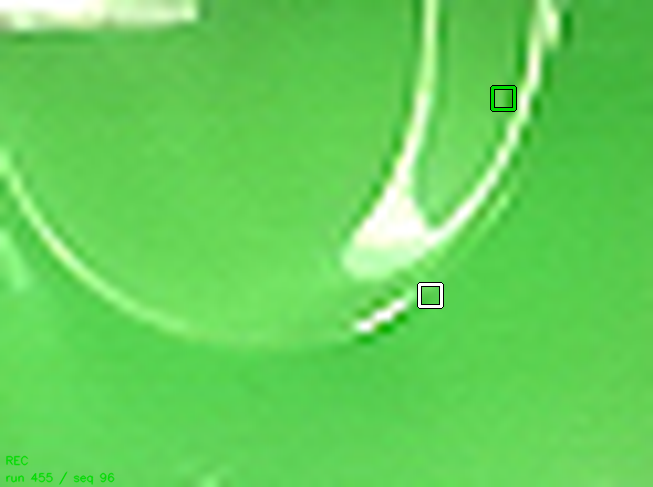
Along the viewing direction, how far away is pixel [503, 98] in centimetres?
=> 21.1 centimeters.
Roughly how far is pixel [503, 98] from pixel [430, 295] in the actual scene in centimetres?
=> 4.6 centimeters.
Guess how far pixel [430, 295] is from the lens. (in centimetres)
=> 20.7 centimeters.
